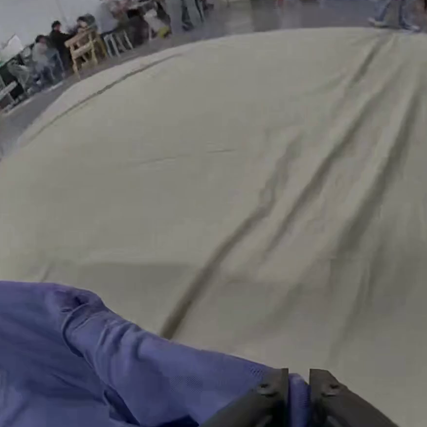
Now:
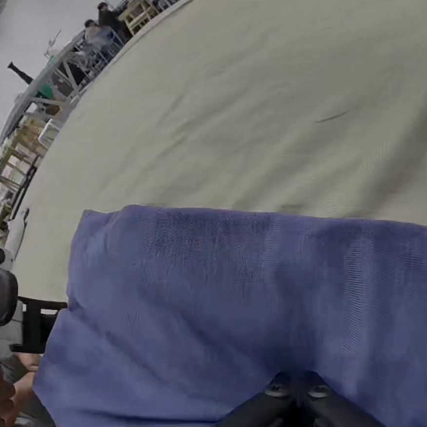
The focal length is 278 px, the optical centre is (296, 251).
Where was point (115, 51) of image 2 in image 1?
[55, 76]
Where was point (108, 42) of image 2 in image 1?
[51, 64]
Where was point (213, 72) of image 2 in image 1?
[69, 259]
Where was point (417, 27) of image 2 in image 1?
[171, 275]
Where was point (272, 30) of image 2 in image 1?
[106, 229]
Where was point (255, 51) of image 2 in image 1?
[91, 253]
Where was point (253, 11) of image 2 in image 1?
[111, 178]
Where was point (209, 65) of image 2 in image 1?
[69, 246]
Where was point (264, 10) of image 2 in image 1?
[116, 184]
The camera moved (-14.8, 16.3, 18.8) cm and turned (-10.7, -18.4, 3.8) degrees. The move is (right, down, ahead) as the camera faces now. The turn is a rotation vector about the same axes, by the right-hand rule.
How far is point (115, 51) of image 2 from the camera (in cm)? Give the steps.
Same point in image 1: (55, 76)
Lens distortion: too large to triangulate
Depth: about 394.2 cm
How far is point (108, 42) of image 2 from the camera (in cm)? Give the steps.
Same point in image 1: (51, 64)
Lens distortion: too large to triangulate
Depth: about 366.2 cm
